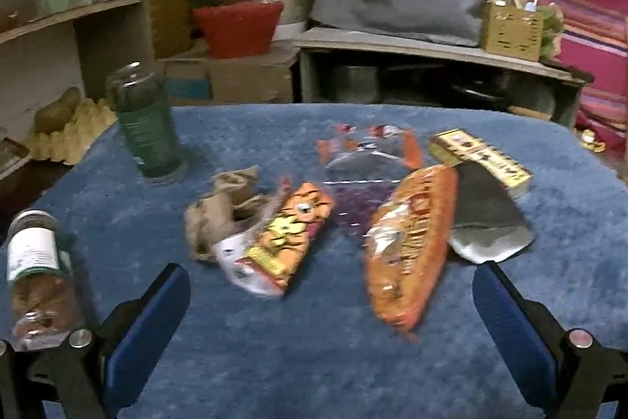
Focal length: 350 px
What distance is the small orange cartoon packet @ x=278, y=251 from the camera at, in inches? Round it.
9 inches
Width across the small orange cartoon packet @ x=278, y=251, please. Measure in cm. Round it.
3 centimeters
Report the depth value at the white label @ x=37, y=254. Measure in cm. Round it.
18 centimeters
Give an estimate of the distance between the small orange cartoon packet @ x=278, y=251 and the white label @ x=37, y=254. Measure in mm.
180 millimeters
